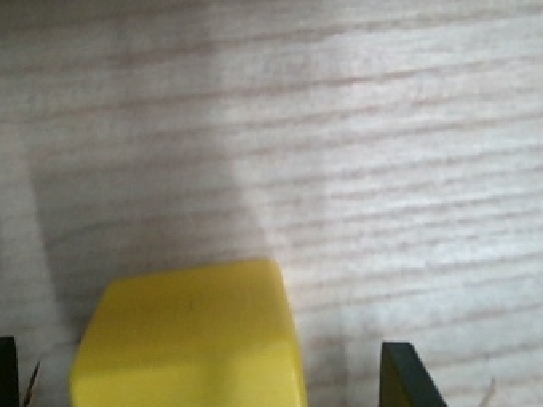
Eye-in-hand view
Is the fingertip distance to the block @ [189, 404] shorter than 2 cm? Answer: no
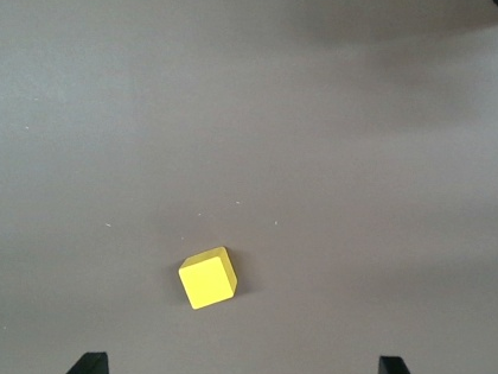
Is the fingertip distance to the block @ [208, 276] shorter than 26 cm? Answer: no
